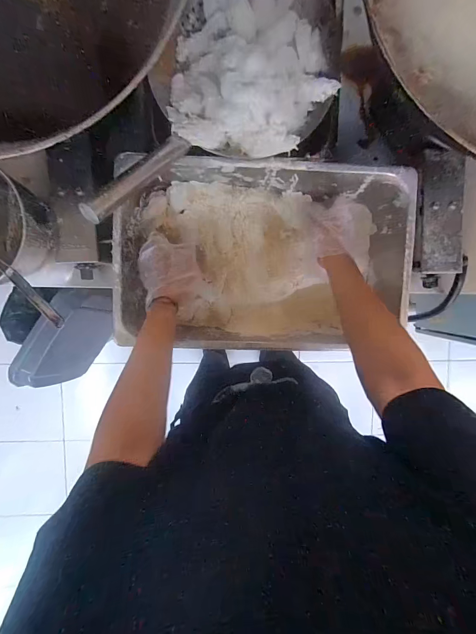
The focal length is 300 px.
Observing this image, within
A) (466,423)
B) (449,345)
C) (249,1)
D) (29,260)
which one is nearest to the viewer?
(466,423)

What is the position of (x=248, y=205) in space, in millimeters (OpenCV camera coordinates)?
(20, -216, 582)

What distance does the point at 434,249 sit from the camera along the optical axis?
60.7 cm

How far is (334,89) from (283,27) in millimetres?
130

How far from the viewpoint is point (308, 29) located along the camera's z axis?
0.49m

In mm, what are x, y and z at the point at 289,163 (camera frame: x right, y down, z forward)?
(89, -264, 516)

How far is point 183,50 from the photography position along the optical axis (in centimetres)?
52.3

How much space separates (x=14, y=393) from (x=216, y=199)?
1.61m

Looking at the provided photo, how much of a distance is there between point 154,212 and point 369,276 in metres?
0.47

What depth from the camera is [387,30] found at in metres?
0.40

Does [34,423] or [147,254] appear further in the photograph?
[34,423]

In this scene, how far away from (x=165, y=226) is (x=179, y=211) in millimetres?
40

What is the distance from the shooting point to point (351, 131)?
26.71 inches

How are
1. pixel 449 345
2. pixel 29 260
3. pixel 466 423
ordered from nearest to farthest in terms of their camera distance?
1. pixel 466 423
2. pixel 29 260
3. pixel 449 345

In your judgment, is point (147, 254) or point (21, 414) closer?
point (147, 254)

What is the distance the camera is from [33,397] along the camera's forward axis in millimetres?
1624

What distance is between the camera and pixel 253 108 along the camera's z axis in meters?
0.46

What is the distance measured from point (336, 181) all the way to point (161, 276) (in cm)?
36.9

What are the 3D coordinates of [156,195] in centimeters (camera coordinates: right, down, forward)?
(-16.3, -24.4, 60.2)

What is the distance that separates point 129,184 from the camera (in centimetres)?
42.9

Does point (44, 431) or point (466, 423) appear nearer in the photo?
point (466, 423)

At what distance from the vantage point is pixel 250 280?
1.971ft

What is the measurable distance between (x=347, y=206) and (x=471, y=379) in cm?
155.7
